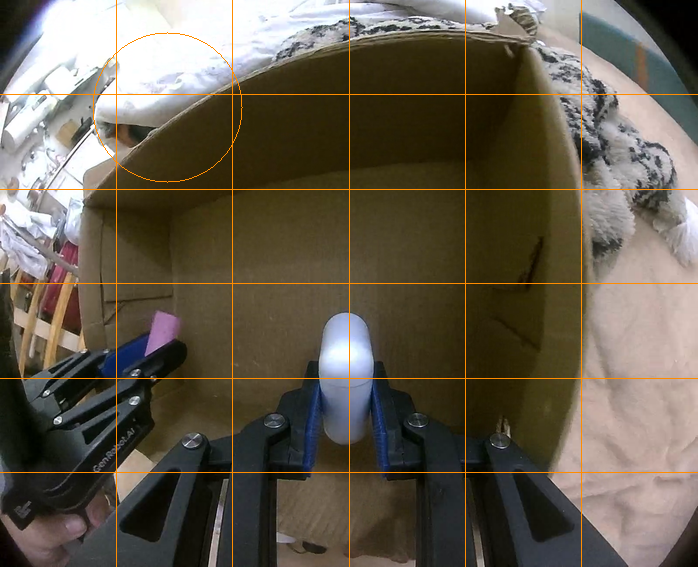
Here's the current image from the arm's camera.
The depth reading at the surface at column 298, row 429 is 7.1 cm.
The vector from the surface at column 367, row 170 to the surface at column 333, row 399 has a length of 13.3 cm.
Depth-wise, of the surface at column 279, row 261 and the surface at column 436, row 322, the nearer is the surface at column 436, row 322.
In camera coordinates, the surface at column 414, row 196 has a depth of 15.1 cm.
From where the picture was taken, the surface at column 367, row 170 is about 15.6 cm away.
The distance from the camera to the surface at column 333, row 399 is 9.4 cm.
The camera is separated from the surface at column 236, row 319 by 19.8 cm.
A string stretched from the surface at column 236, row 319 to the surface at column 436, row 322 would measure 14.8 cm.
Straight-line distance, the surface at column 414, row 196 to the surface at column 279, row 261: 10.0 cm.
